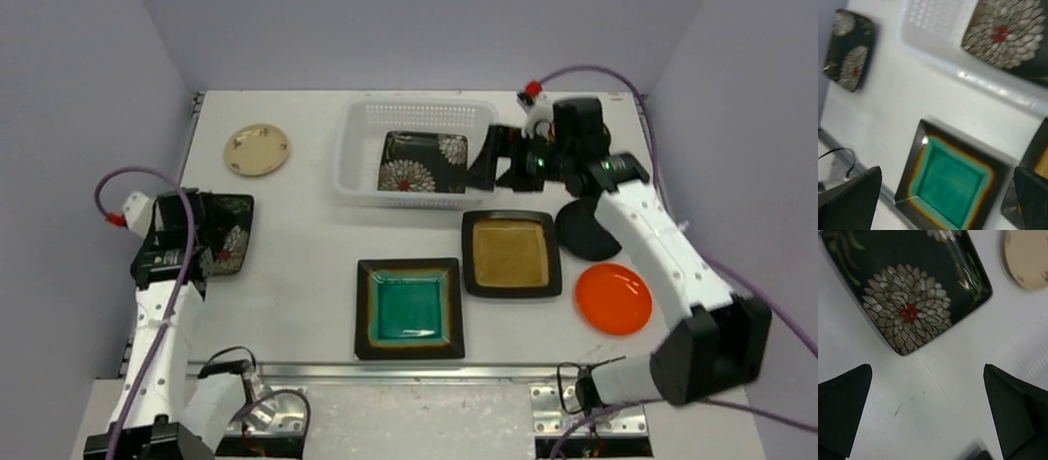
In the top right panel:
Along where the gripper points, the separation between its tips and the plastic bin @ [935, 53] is 25.6 cm.
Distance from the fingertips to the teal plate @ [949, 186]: 29.0 cm.
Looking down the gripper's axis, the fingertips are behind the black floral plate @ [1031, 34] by 26.1 cm.
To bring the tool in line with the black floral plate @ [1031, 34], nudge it right.
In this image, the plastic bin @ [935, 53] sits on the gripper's left.
